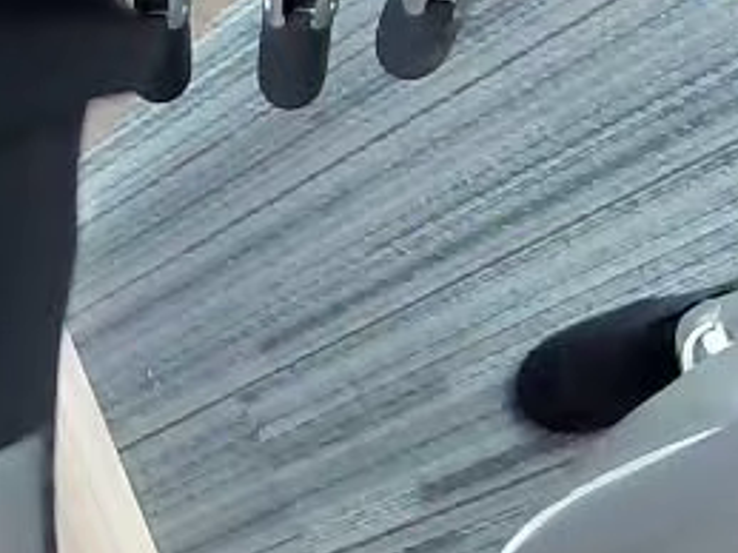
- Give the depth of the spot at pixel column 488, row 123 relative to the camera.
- It's roughly 61.8cm from the lens.
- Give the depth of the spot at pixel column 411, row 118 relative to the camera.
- It's roughly 63.0cm from the lens.
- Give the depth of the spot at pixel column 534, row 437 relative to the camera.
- It's roughly 60.3cm from the lens.
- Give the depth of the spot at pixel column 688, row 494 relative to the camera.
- It's roughly 17.1cm from the lens.
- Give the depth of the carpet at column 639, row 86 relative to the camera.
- It's roughly 59.9cm from the lens.
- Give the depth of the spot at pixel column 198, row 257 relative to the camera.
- It's roughly 66.1cm from the lens.
